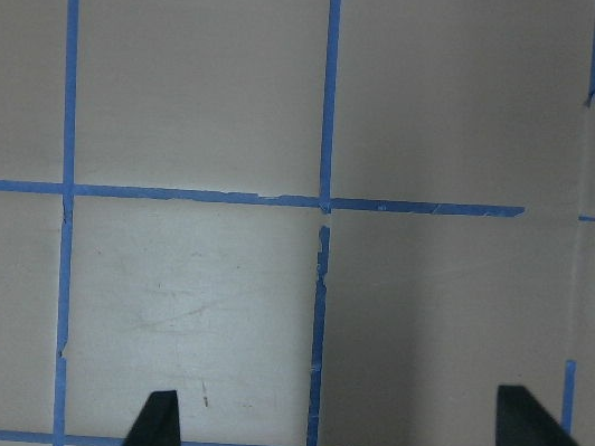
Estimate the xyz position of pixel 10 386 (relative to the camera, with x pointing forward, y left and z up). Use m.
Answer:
(0.496, 0.270, -0.154)

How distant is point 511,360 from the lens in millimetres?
493

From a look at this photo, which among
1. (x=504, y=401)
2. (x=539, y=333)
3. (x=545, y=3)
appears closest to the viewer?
(x=504, y=401)

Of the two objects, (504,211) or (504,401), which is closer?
(504,401)

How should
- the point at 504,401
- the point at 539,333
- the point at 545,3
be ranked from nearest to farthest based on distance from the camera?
the point at 504,401 < the point at 545,3 < the point at 539,333

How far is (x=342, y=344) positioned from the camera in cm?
49.1

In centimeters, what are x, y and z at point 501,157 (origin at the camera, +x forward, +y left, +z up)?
(47.2, -18.5, 6.0)

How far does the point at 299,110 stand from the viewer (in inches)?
18.41

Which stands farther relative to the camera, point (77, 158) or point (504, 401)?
point (77, 158)

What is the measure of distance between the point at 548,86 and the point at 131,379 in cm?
46.7

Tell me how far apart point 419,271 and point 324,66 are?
0.205 m

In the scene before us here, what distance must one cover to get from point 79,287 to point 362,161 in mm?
285

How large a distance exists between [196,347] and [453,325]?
0.240 metres

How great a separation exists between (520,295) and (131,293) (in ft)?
1.181

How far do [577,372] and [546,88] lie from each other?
0.266m

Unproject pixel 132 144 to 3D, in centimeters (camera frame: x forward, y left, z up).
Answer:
(47.2, 14.9, 7.1)

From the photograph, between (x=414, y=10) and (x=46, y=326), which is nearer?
(x=414, y=10)

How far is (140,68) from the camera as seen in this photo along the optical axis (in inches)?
18.25

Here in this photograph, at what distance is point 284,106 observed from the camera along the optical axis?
46.7 cm

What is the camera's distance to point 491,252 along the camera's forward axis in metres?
0.481

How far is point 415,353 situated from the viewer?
49.2 cm

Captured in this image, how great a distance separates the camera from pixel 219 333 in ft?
1.609

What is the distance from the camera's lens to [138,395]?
49.6cm
